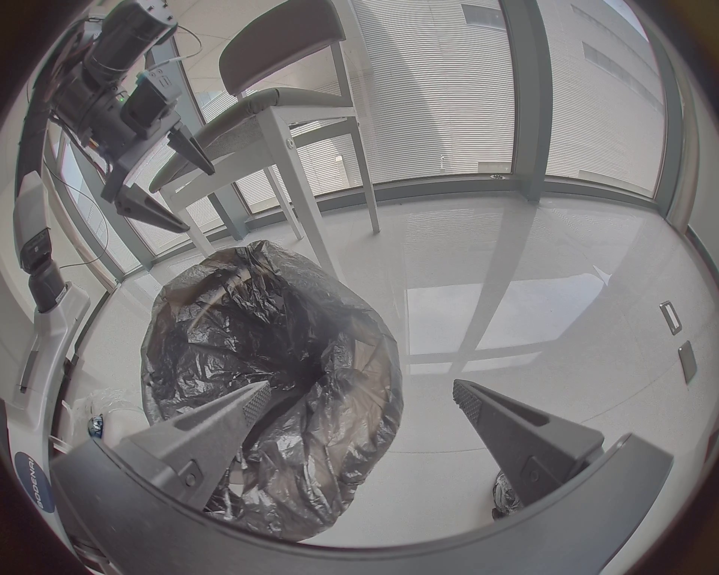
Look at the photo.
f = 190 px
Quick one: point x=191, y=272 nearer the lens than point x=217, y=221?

yes

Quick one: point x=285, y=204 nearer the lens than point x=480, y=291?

no

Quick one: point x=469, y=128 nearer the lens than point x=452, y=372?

no

